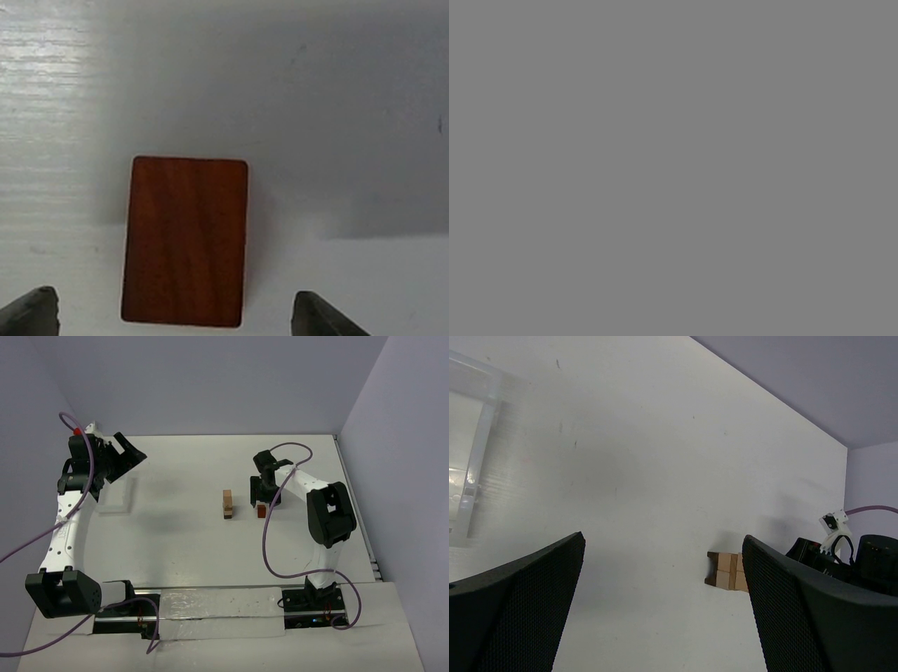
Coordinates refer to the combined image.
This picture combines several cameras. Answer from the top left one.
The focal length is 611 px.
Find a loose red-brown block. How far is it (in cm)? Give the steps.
Pixel: (184, 240)
Edges: (180, 324), (190, 158)
Span in the image = sqrt((190 - 180)^2 + (324 - 158)^2) = 166 px
True span: about 4.0 cm
Depth = focal length * true span / span in the image = 611 * 4.0 / 166 = 14.7 cm
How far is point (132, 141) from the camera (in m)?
0.153
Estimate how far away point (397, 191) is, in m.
0.156
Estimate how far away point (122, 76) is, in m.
0.143
